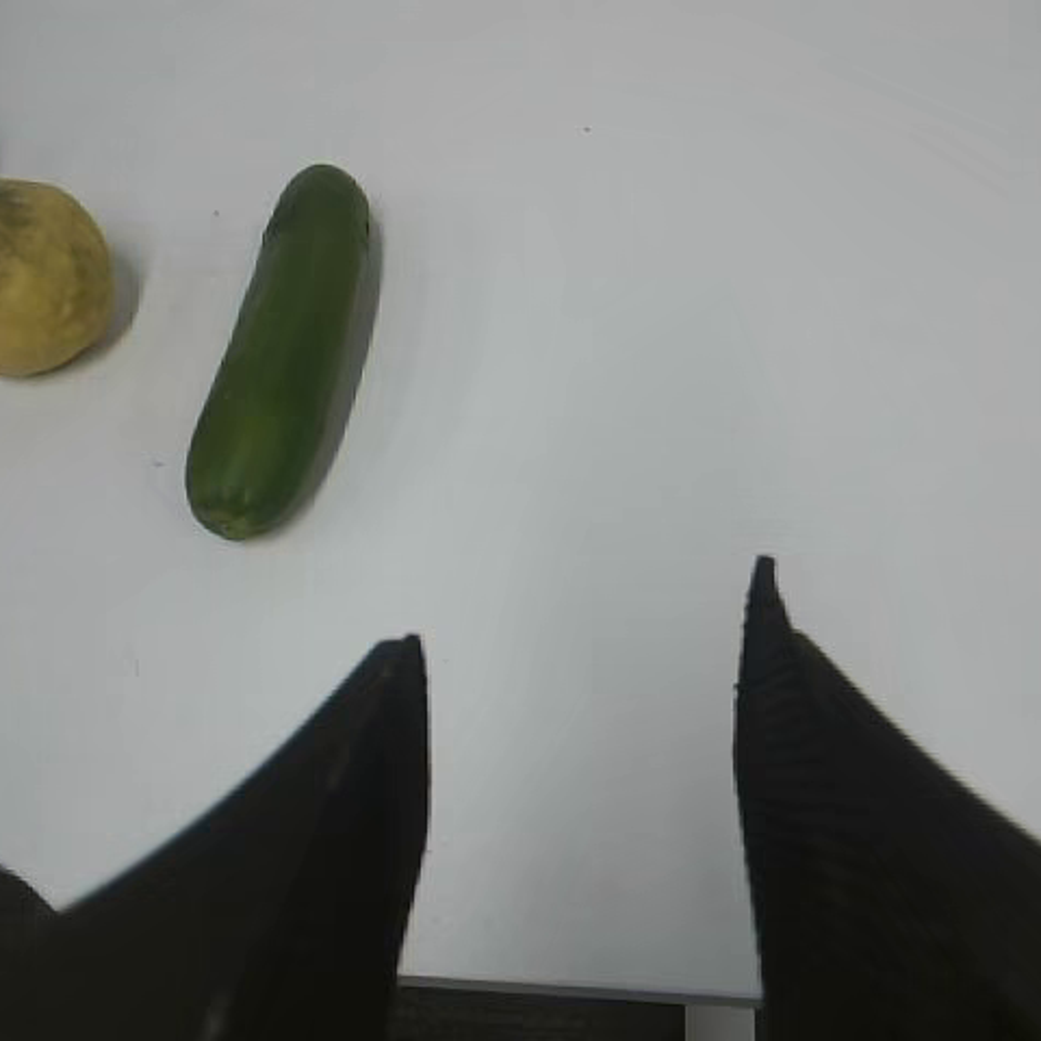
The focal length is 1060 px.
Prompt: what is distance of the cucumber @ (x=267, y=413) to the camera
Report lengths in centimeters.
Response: It's 36.4 centimeters away.

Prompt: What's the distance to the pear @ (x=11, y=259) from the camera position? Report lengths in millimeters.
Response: Close to 374 millimeters.

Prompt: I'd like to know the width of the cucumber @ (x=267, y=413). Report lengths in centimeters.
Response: That'd be about 4.0 centimeters.

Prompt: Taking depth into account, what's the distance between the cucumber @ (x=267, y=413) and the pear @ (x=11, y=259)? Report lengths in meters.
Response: I'd say 0.107 meters.

